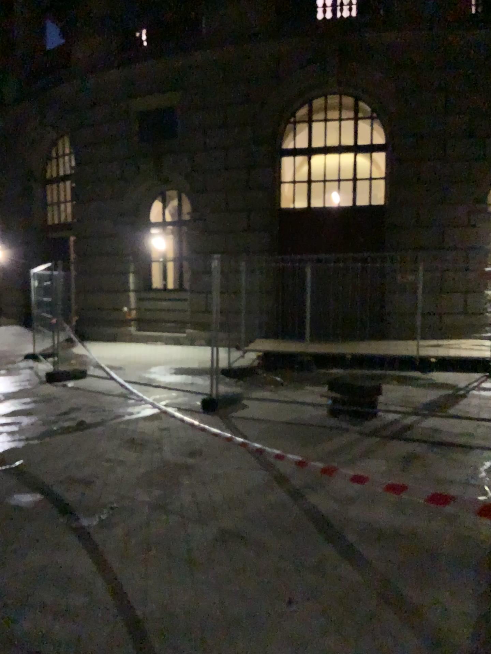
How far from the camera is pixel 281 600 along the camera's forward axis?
261 centimetres

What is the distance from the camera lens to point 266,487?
413 centimetres

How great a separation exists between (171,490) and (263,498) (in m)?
0.68

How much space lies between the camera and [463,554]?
313 cm

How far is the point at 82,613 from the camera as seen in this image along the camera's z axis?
2461 millimetres

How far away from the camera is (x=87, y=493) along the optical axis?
12.9ft

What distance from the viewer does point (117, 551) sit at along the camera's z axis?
3.04 m

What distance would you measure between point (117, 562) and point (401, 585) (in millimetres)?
1477

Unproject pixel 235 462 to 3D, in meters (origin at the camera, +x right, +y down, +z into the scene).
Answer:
(-0.08, 1.25, 4.81)

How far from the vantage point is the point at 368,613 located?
8.27ft

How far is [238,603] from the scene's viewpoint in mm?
2576

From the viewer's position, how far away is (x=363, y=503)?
392 centimetres

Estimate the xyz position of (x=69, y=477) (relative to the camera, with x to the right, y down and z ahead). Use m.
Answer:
(-1.36, 1.22, 4.23)

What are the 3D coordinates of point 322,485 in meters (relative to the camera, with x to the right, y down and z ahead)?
(0.60, 1.28, 4.23)
